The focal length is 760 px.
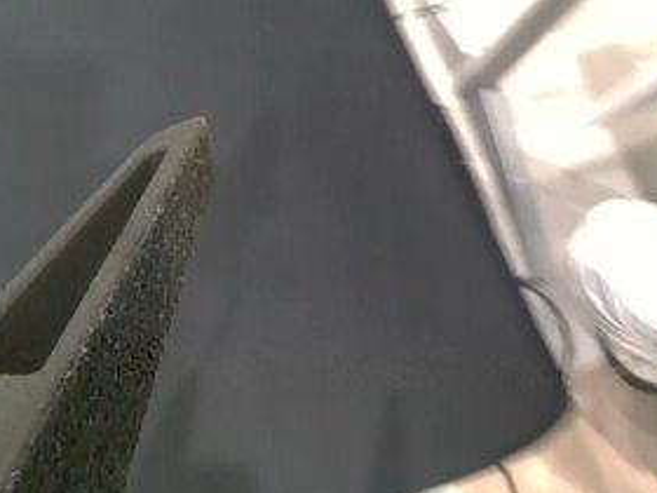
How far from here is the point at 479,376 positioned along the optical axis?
412mm

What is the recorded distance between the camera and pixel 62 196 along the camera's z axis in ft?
1.267

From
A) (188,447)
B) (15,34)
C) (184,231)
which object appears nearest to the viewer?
(184,231)

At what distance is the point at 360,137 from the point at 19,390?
360mm

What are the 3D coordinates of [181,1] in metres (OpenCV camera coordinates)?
(-0.079, -0.135, 0.423)

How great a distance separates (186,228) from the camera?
0.116 meters

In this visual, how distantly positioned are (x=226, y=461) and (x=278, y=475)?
25mm

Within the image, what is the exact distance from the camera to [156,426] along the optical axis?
0.372 m

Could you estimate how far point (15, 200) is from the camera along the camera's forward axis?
0.381m

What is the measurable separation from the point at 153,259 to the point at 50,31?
340 mm

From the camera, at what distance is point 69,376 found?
83 mm

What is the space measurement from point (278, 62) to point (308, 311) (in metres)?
0.140

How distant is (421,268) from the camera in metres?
0.419

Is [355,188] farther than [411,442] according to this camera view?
Yes

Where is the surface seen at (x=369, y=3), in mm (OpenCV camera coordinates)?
(25, -147, 451)

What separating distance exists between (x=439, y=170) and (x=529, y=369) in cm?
12.3

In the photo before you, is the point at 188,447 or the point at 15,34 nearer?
the point at 188,447

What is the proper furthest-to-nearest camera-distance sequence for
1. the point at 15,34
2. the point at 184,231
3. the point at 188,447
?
the point at 15,34 → the point at 188,447 → the point at 184,231

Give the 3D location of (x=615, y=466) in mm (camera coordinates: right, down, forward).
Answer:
(470, 358, 1222)

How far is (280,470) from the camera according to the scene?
379 mm

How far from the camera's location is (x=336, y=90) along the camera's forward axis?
17.03 inches

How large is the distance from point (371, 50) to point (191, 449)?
23.7cm

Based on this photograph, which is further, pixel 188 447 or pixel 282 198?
pixel 282 198
